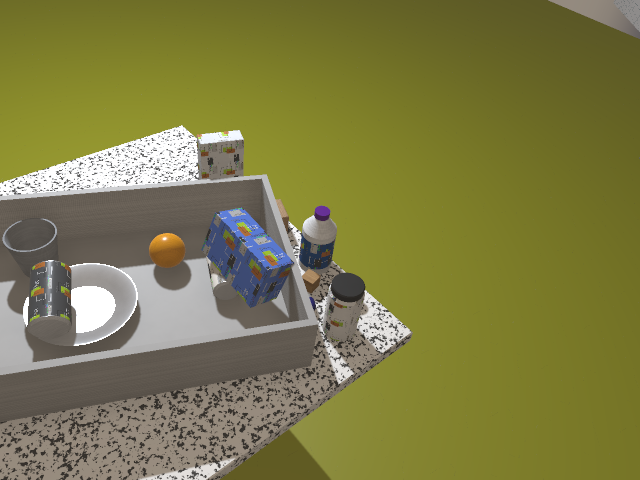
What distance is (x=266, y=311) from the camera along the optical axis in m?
1.055

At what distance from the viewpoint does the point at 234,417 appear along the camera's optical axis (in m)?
0.896

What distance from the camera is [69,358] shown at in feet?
2.639

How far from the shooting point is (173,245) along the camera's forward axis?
1.067m

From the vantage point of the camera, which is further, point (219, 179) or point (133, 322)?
point (219, 179)

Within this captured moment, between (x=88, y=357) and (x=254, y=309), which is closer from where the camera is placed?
(x=88, y=357)

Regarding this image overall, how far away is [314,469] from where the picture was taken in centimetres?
163.6

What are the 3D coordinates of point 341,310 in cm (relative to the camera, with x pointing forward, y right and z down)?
(96.2, 3.7, 12.2)

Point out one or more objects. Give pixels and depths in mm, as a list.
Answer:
- can (50, 300): 912 mm
- jar (343, 306): 954 mm

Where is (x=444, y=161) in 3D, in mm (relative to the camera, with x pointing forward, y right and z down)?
(2880, 644, -406)

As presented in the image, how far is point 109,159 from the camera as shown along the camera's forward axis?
1339 mm

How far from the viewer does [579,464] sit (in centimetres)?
174.3

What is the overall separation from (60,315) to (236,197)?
1.384 feet

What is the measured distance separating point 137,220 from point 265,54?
8.656 feet

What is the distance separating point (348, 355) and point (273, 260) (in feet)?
0.726

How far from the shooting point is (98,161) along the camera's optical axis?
1.329 m

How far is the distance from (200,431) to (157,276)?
1.115ft

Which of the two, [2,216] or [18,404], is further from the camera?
[2,216]
